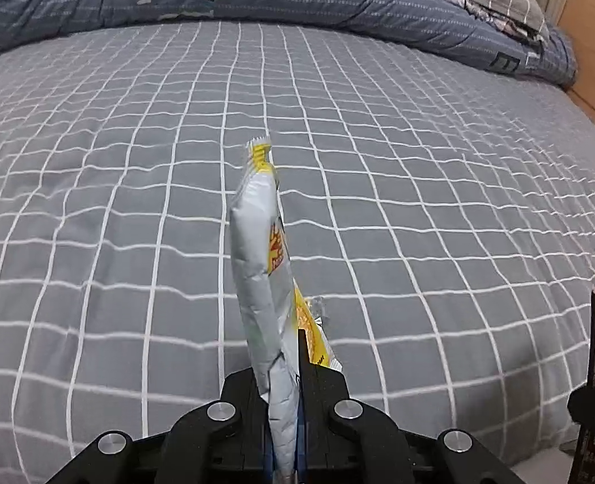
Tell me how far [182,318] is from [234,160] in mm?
178

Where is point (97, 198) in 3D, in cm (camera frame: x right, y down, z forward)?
(-17.4, -4.0, 26.8)

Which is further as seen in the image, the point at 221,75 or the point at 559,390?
the point at 221,75

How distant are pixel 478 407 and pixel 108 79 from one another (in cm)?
63.6

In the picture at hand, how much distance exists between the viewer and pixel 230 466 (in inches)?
2.28

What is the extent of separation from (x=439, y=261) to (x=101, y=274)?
0.27m

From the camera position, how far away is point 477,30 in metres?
0.80

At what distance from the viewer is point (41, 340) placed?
179mm

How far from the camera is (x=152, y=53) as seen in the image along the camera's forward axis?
1.854 ft

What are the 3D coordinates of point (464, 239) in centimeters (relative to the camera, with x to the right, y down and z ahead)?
(16.2, -0.4, 31.2)

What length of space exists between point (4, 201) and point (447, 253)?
42.7 cm

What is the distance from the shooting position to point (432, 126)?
47.2 centimetres

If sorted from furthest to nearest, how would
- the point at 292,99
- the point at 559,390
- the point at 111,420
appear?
the point at 292,99 → the point at 559,390 → the point at 111,420

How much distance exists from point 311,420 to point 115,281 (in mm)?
196

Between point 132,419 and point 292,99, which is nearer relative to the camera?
point 132,419

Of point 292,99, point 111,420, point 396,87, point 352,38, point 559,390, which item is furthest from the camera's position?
point 352,38

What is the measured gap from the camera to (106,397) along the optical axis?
0.545ft

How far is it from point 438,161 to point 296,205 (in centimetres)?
20.7

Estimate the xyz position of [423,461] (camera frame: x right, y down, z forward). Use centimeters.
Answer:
(2.8, 4.6, 6.1)

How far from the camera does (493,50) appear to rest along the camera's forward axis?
836 mm

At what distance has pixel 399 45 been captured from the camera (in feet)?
2.74

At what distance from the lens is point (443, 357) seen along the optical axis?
8.54 inches

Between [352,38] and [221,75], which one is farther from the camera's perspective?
[352,38]
